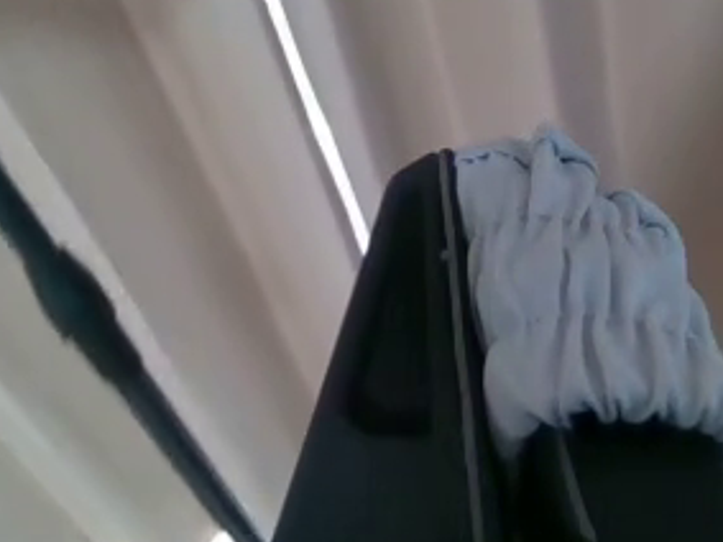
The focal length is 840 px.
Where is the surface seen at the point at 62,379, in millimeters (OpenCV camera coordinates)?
(-315, 113, 908)

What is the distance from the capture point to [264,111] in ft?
2.28

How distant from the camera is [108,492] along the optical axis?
1.05 metres

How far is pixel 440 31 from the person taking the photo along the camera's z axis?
0.71 meters

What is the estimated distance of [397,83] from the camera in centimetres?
71.2

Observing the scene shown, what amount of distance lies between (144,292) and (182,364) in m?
0.11

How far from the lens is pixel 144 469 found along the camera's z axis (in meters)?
1.06

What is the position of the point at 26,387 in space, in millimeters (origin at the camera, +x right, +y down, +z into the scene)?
(-345, 118, 890)

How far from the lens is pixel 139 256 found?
2.562 feet

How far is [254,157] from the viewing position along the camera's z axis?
2.460 ft

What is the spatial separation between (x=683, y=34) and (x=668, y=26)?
0.051 feet

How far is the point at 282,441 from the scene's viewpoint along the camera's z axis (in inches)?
41.38

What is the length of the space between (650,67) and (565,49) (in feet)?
0.35

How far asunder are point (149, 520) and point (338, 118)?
2.202 ft

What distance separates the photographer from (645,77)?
2.477ft

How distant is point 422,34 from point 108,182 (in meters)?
0.30

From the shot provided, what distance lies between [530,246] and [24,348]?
853mm

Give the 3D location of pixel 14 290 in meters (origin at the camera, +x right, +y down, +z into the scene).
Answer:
(-0.330, 0.017, 0.814)
